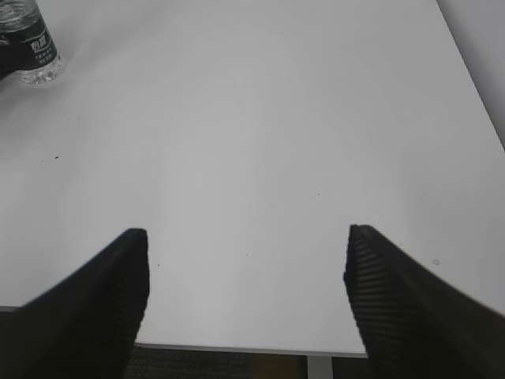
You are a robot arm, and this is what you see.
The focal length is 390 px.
Depth-wise, along the approach, the bottle lies in front of the fingers by 0.358 m.
With the gripper as reference, the bottle sits to the left.
In the wrist camera frame, the gripper points at the bottle by going up.
